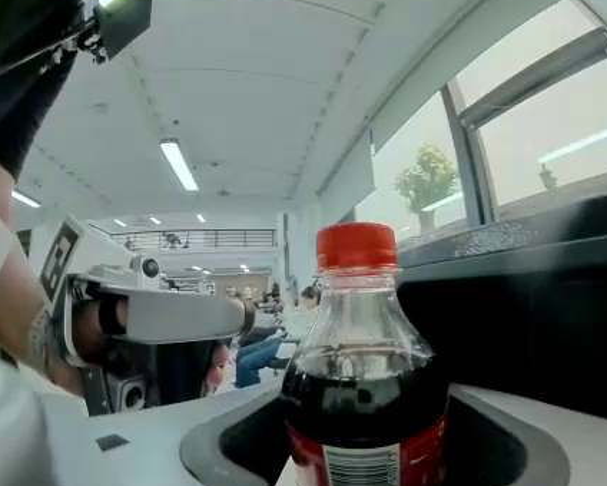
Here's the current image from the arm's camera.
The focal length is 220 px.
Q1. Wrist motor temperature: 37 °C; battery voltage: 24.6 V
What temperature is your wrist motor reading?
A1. 37 °C

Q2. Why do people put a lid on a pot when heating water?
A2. To make it boil faster

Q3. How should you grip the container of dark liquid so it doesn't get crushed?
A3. Gently but firmly, keeping it upright

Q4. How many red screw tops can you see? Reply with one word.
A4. One

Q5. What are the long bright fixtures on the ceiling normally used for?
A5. Lighting the room

Q6. distance camera the soda bottle near (x=364, y=412)
A6. 6.0 cm

Q7. So how far away from us is the spot near (x=357, y=245) in this picture?
A7. 8.6 cm

Q8. What distance is the surface at (x=478, y=103) from the camera at?
A8. 82.0 cm

